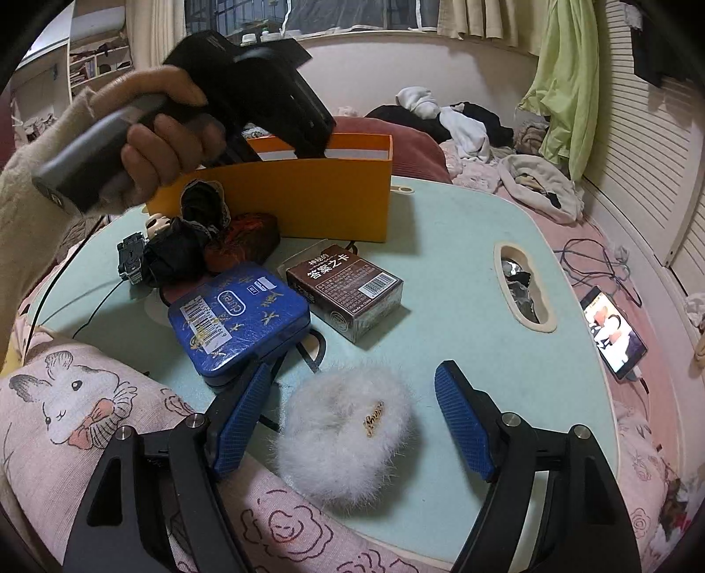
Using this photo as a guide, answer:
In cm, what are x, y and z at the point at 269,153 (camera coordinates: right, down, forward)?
(-9.6, -16.7, 28.1)

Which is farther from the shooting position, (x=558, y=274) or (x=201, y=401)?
(x=558, y=274)

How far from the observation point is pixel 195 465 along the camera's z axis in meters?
0.050

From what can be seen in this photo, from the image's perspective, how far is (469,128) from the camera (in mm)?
770

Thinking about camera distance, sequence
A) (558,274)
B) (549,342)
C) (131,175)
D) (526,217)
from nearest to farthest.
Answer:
(131,175)
(549,342)
(558,274)
(526,217)

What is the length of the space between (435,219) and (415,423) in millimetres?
194

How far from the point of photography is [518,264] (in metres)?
0.199

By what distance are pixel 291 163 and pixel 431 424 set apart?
0.178m

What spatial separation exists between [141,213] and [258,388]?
1.219 ft

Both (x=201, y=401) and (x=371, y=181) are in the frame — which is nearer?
(x=201, y=401)

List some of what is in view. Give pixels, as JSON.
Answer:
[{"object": "furry pompom", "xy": [342, 434]}]

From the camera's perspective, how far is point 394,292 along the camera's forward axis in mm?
153

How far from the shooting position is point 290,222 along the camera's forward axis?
206 mm

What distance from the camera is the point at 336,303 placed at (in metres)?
0.141

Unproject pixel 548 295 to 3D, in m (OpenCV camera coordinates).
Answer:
(0.157, 0.001, 0.172)

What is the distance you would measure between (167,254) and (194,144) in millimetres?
83

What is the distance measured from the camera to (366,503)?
8.8 cm

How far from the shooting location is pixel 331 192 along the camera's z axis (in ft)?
0.598
